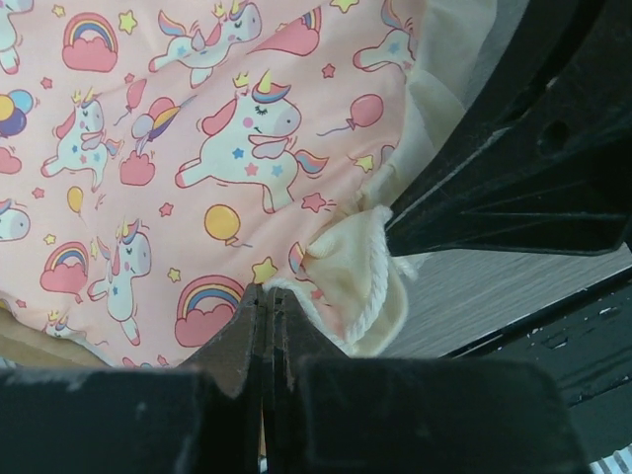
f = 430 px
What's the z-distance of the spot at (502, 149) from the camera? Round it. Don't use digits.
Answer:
Thirteen centimetres.
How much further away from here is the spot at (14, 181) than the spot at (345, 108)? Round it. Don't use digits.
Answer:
Five centimetres.
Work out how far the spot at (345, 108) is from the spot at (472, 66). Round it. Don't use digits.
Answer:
Seven centimetres.
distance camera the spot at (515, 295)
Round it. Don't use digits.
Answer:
Thirty-three centimetres.
